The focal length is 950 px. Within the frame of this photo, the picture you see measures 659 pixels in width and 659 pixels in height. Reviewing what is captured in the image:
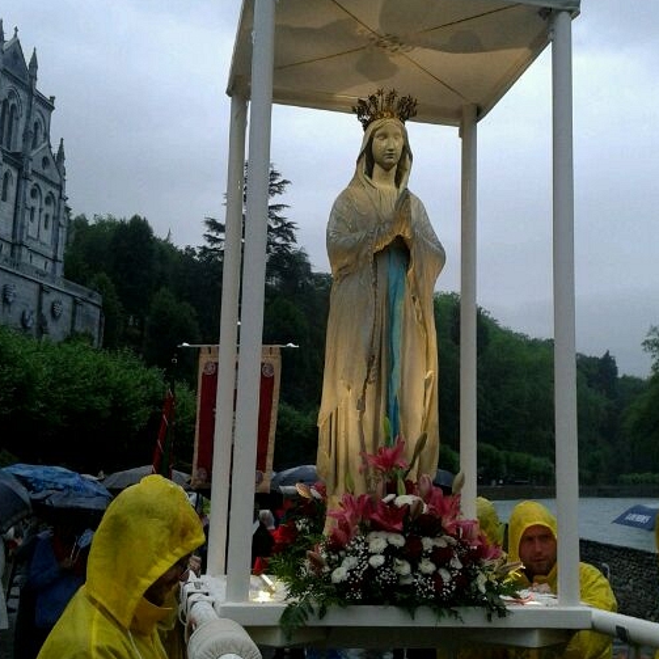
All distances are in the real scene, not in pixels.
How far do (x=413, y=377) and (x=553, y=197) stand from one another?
152cm

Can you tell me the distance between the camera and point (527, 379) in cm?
5315

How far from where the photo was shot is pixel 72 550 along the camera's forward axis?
8.04 m

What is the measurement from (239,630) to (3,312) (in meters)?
59.5

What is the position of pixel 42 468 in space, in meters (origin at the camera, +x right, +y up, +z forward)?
(-3.80, -1.84, 12.72)

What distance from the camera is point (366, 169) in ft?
21.5

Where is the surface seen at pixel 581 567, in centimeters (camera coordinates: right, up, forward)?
(147, -139, 553)

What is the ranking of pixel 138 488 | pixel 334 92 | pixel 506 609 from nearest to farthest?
pixel 138 488 < pixel 506 609 < pixel 334 92

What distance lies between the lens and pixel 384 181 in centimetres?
652

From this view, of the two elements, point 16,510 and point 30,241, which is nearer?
point 16,510

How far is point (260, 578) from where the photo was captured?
19.3 feet

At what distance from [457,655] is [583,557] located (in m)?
14.5

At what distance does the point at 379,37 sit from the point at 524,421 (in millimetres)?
45768

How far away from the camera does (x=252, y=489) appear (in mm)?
4932

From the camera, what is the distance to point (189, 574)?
19.3ft

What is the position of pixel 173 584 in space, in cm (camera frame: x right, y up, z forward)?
(-59, -97, 364)

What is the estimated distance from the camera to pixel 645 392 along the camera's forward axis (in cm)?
3775

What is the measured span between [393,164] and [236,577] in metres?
3.06

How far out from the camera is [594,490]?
5971 cm

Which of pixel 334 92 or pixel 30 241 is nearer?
pixel 334 92

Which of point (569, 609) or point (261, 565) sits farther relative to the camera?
point (261, 565)

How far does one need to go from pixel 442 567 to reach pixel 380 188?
2750 mm

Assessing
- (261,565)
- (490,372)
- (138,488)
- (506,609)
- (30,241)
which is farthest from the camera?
(30,241)
